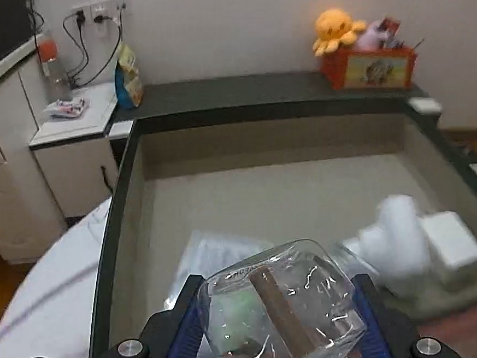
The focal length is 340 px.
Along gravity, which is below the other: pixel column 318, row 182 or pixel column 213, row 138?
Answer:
pixel column 318, row 182
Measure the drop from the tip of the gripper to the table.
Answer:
3.4 inches
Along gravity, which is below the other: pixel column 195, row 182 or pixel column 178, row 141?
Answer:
pixel column 195, row 182
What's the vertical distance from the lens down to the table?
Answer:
7.9 inches
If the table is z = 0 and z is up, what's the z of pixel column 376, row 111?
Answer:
1.5 inches
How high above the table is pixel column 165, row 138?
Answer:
1.3 inches
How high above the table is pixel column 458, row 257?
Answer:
1.0 inches
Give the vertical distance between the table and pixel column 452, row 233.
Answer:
0.9 inches
